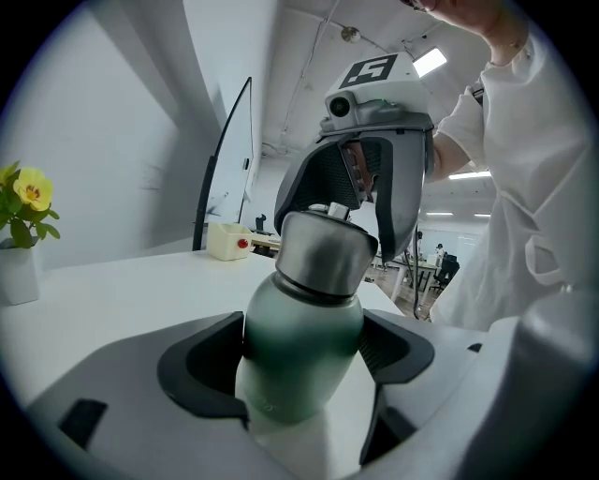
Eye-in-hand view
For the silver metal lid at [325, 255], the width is 5.1 centimeters.
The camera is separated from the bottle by 6.9 centimeters.
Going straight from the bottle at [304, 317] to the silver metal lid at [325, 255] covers 3.5 centimeters.
